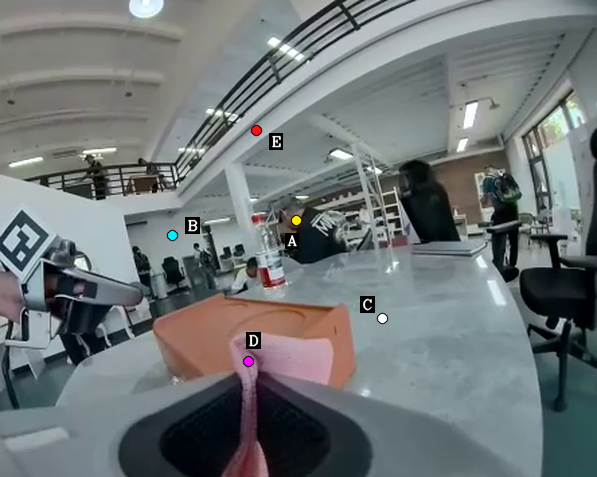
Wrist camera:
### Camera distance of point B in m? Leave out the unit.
4.6

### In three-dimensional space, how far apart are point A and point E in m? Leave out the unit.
2.1

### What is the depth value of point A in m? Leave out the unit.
1.5

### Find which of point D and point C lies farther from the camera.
point C

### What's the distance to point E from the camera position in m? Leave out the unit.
2.9

